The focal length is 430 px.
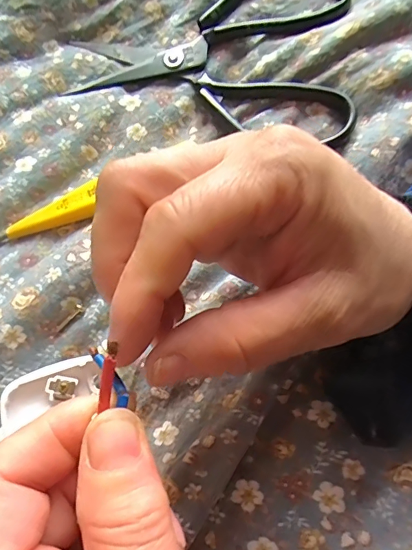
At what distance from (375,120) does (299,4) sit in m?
0.094

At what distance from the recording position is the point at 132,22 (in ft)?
0.896

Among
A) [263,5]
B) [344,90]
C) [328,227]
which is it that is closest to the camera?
[328,227]

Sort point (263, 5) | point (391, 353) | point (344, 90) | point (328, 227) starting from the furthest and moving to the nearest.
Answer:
point (263, 5) → point (344, 90) → point (391, 353) → point (328, 227)

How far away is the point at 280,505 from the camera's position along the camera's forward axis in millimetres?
182

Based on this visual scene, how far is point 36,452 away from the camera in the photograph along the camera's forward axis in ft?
0.373

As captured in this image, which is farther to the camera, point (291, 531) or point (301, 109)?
point (301, 109)

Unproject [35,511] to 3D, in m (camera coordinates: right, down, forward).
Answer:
(-0.043, 0.060, 0.110)

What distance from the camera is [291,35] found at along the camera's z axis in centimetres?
25.4

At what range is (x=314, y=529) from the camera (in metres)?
0.180

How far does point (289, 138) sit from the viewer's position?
0.124 meters

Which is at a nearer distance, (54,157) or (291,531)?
(291,531)

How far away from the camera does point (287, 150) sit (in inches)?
4.79

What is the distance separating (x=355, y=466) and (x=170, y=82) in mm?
228

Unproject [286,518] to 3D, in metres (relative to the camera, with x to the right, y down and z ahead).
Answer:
(0.034, 0.102, 0.181)

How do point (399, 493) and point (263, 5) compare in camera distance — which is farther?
point (263, 5)

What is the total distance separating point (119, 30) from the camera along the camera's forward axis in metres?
0.272

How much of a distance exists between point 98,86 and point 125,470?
0.747 feet

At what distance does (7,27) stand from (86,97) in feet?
0.216

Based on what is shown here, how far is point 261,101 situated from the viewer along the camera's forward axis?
9.82 inches

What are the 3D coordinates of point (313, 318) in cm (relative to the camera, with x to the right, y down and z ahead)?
(3.2, 1.3, 12.9)

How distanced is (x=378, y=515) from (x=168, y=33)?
0.284m

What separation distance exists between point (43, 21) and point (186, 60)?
0.311ft
